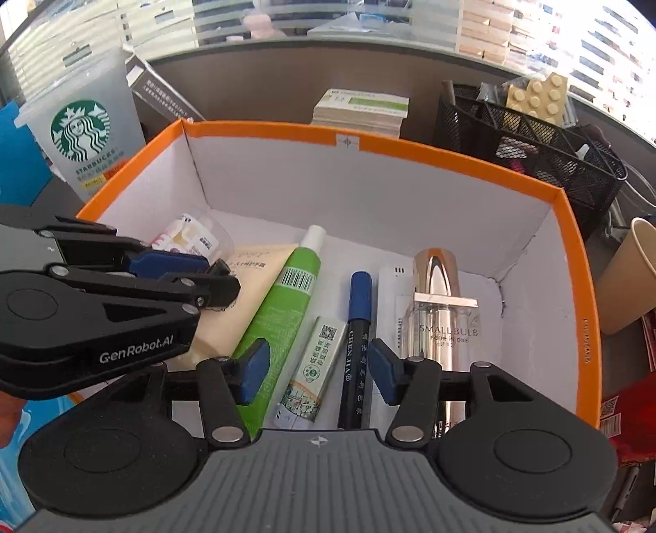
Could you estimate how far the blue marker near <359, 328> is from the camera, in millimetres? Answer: Its depth is about 194 millimetres.
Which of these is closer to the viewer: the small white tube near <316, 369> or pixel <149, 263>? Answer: Pixel <149, 263>.
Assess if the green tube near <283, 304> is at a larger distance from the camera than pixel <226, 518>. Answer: yep
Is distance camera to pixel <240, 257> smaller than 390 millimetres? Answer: yep
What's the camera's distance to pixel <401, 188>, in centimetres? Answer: Close to 19.1 centimetres.
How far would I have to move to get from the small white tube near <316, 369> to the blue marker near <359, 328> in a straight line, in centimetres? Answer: That's roughly 3.8 centimetres.
